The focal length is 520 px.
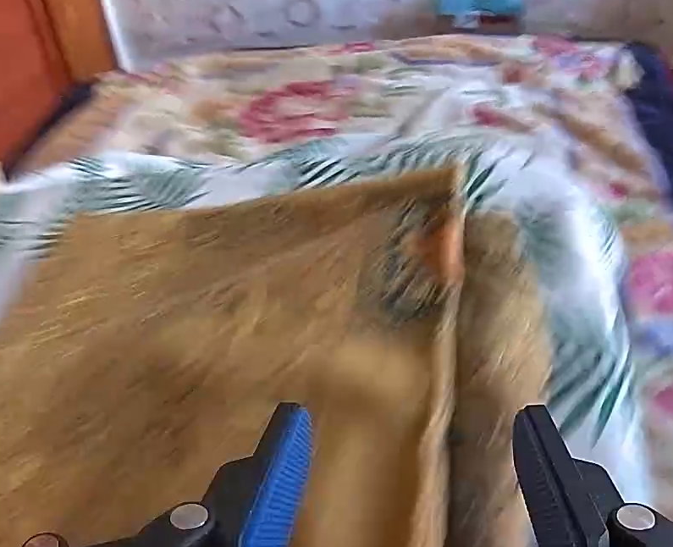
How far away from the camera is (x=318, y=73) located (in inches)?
46.04

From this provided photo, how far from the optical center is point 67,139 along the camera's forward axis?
107.0 centimetres

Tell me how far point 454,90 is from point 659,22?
121.3 cm

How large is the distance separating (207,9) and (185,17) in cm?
11.0

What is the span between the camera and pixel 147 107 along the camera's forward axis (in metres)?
1.154

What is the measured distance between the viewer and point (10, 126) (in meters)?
1.040

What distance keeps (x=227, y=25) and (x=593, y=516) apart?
7.188 ft

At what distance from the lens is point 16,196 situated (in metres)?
0.458

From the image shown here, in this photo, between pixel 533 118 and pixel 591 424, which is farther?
pixel 533 118

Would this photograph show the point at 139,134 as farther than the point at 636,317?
Yes

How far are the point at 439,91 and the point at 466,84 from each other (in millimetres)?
63

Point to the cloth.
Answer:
(212, 317)

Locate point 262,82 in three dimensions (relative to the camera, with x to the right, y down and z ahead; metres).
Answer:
(-0.184, -0.451, 1.183)

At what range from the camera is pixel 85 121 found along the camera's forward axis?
112.7cm

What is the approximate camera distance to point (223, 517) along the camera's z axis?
8.4 centimetres

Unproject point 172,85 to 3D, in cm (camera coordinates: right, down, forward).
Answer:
(-43.2, -47.5, 124.0)

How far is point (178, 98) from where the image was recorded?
1.186 metres

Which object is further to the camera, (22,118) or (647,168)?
(22,118)
